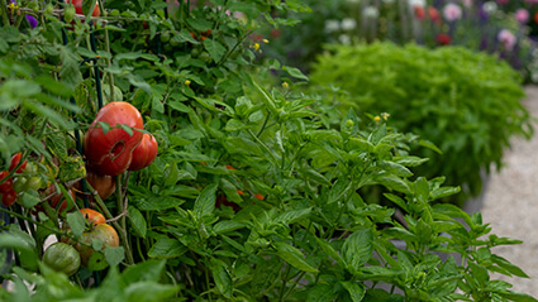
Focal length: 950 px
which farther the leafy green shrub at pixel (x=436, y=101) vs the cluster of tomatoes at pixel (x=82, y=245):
The leafy green shrub
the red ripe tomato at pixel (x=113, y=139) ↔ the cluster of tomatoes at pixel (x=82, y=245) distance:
0.16 metres
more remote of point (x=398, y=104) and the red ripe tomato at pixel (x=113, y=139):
Point (x=398, y=104)
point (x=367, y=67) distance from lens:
2.85 metres
